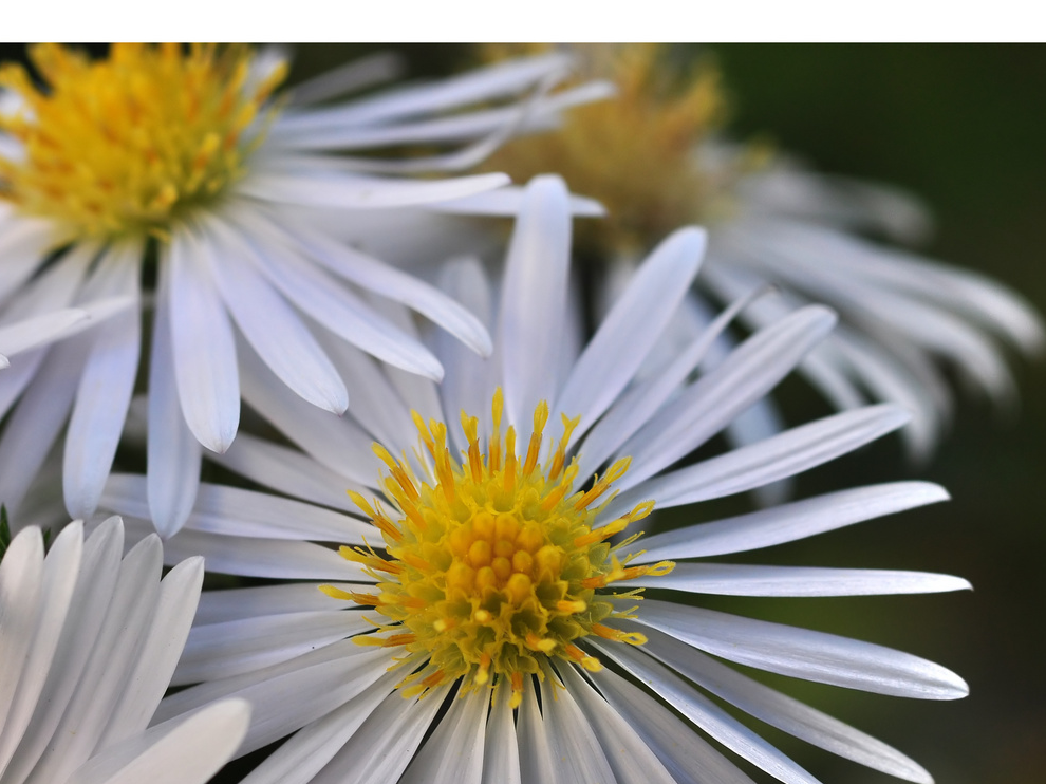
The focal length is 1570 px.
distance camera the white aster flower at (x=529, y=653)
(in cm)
5.2 centimeters.
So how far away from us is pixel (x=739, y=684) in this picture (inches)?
2.0 inches.
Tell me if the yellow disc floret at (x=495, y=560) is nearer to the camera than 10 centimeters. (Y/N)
Y.
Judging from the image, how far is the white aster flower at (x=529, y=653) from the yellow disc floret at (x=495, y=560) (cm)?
0.3 centimeters.
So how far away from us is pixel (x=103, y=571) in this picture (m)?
0.049 meters.
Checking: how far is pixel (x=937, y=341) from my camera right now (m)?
0.069 meters.
